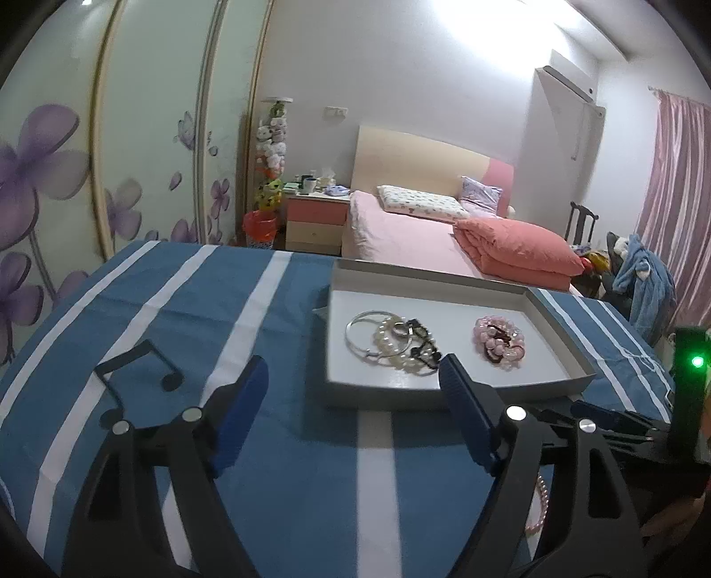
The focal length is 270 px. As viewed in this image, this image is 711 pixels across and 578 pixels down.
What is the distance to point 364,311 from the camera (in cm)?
32.7

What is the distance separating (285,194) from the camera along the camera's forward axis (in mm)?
1861

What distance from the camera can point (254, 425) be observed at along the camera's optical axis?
182mm

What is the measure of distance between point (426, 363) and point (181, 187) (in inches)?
54.46

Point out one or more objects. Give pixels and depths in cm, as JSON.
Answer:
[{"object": "nightstand", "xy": [315, 218], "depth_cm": 195.0}, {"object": "striped cloth", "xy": [200, 311], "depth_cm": 27.8}, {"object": "tray", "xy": [400, 398], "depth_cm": 20.2}, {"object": "pink bed", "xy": [400, 235], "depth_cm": 148.1}]

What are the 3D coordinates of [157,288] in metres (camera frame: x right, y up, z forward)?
(-0.263, 0.002, 0.295)

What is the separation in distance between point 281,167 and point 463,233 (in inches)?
55.25

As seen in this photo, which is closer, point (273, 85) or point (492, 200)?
point (273, 85)

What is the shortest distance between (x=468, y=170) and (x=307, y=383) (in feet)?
7.834

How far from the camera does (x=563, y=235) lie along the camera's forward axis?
8.211ft

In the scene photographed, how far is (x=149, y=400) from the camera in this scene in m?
0.169

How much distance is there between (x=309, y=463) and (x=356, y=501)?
4.4 cm

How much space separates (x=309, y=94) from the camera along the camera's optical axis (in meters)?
1.743

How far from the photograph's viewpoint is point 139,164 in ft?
2.316

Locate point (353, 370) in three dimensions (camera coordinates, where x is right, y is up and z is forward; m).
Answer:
(-0.002, -0.074, 0.248)

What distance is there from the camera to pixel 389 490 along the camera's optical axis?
154 millimetres

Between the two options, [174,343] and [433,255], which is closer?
[174,343]

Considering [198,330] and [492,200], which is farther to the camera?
[492,200]
